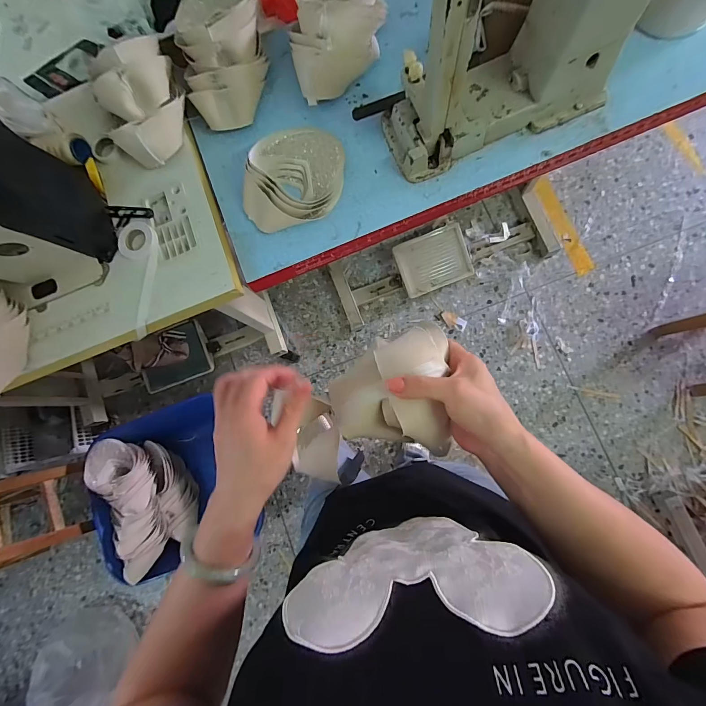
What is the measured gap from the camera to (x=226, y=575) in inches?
11.96

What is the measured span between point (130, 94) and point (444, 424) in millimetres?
766

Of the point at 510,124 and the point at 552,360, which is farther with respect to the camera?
the point at 552,360

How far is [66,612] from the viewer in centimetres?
138.1

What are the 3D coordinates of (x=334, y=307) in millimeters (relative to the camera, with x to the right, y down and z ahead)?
(-73, -183, 1434)

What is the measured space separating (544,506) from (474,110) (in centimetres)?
63.3

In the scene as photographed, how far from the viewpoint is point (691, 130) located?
4.376 ft

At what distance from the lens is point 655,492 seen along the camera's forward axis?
3.901 ft

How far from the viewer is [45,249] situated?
0.608m

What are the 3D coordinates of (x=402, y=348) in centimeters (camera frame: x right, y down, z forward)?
(4.9, -0.5, 35.5)

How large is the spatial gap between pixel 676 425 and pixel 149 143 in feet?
5.665

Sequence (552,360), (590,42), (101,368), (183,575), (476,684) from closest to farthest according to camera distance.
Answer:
(476,684) → (183,575) → (590,42) → (552,360) → (101,368)

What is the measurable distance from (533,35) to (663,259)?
1.145m

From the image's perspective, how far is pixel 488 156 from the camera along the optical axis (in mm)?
649

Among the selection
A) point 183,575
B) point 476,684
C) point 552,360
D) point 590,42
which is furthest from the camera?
point 552,360

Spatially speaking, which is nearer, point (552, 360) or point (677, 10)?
point (677, 10)

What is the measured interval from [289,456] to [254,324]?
0.893m

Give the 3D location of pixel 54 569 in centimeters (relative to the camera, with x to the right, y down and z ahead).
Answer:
(-119.3, 86.5, 142.3)

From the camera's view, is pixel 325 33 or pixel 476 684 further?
pixel 325 33

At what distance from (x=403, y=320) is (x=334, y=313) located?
27.8 cm

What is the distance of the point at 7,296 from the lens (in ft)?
2.232

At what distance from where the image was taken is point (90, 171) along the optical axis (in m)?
0.671

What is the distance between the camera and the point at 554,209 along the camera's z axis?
136.2 centimetres
